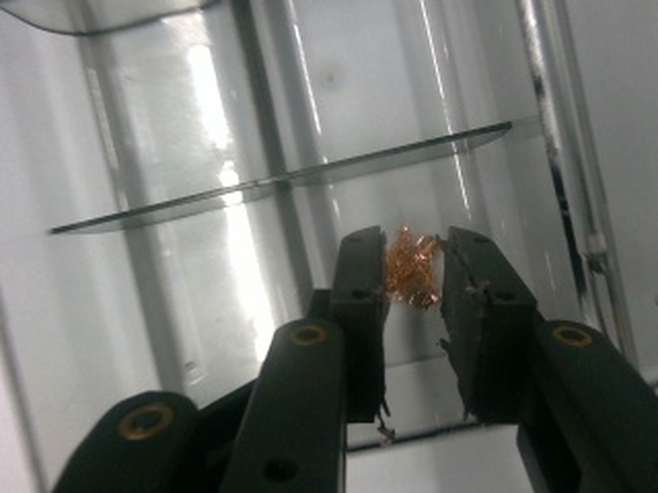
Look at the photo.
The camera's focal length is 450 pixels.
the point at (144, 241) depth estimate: 14.3 centimetres
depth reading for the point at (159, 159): 14.0 centimetres
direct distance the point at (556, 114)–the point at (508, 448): 10.3 centimetres
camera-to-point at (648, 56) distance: 12.1 centimetres
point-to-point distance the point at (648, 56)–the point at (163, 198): 15.0 centimetres
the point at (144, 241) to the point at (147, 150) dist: 2.8 centimetres
